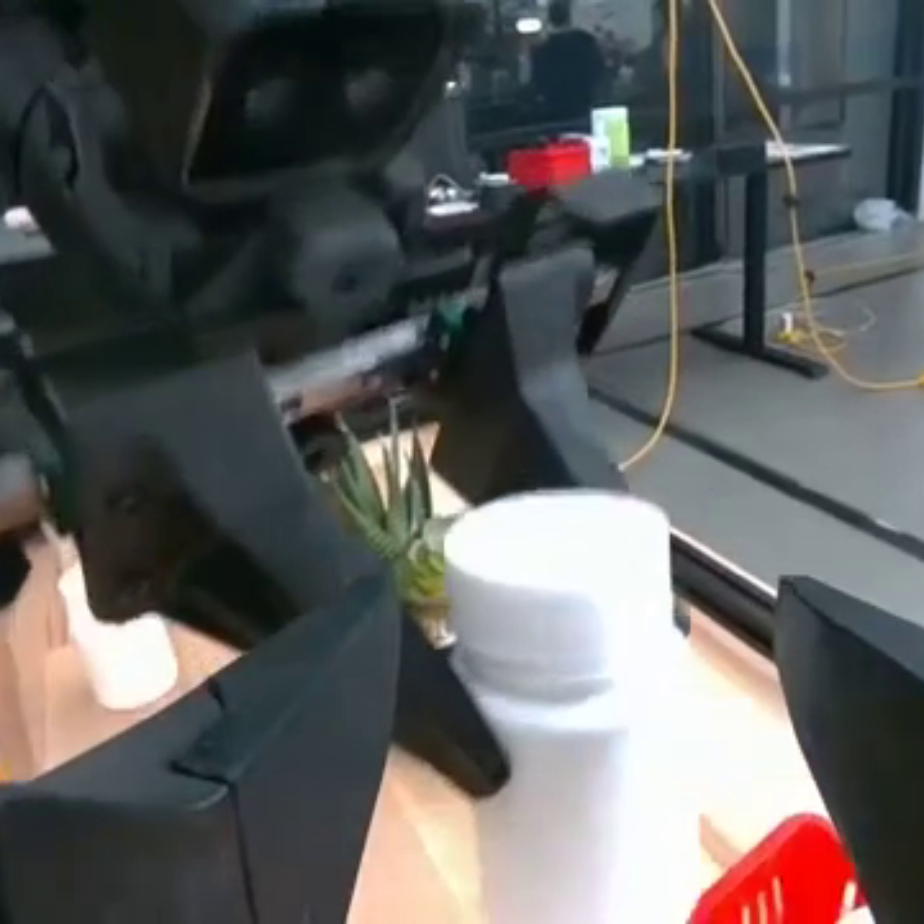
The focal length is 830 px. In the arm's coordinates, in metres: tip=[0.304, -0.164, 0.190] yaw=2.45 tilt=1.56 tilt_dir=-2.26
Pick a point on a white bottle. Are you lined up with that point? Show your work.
White bottle: at (571, 650)
Spot straight below the gripper: (618, 771)
Error right in the picture ≈ -0.004 m
Error up in the picture ≈ 0.005 m
Picture right, in the arm's axes = (cos(yaw), sin(yaw)) = (cos(2.45), sin(2.45)) = (-0.770, 0.638)
Picture up, in the arm's axes = (-sin(yaw), cos(yaw)) = (-0.638, -0.770)
Move = error right · picture right + error up · picture up = -0.004 · (-0.770, 0.638) + 0.005 · (-0.638, -0.770) = (0.000, -0.006) m
Target = tip + move = (0.304, -0.164) + (0.000, -0.006) = (0.304, -0.170) m
Distance to move = √(0.000² + (-0.006)²) = 0.006 m
Lined up (within 0.02 m)? 0.006 < 0.02, so yes
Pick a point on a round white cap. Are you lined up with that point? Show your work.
Round white cap: at (560, 553)
Spot straight below the gripper: (618, 771)
Error right in the picture ≈ -0.005 m
Error up in the picture ≈ 0.015 m
Picture right, in the arm's axes = (cos(yaw), sin(yaw)) = (cos(2.45), sin(2.45)) = (-0.770, 0.638)
Picture up, in the arm's axes = (-sin(yaw), cos(yaw)) = (-0.638, -0.770)
Move = error right · picture right + error up · picture up = -0.005 · (-0.770, 0.638) + 0.015 · (-0.638, -0.770) = (-0.006, -0.015) m
Target = tip + move = (0.304, -0.164) + (-0.006, -0.015) = (0.298, -0.179) m
Distance to move = √((-0.006)² + (-0.015)²) = 0.016 m
Lined up (within 0.02 m)? 0.016 < 0.02, so yes
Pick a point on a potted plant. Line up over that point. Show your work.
Potted plant: at (383, 499)
Spot straight below the gripper: (618, 771)
Error right in the picture ≈ -0.088 m
Error up in the picture ≈ 0.260 m
Picture right, in the arm's axes = (cos(yaw), sin(yaw)) = (cos(2.45), sin(2.45)) = (-0.770, 0.638)
Picture up, in the arm's axes = (-sin(yaw), cos(yaw)) = (-0.638, -0.770)
Move = error right · picture right + error up · picture up = -0.088 · (-0.770, 0.638) + 0.260 · (-0.638, -0.770) = (-0.098, -0.256) m
Target = tip + move = (0.304, -0.164) + (-0.098, -0.256) = (0.206, -0.420) m
Distance to move = √((-0.098)² + (-0.256)²) = 0.274 m
Lined up to begin with (within 0.02 m)? 0.274 ≥ 0.02, so no
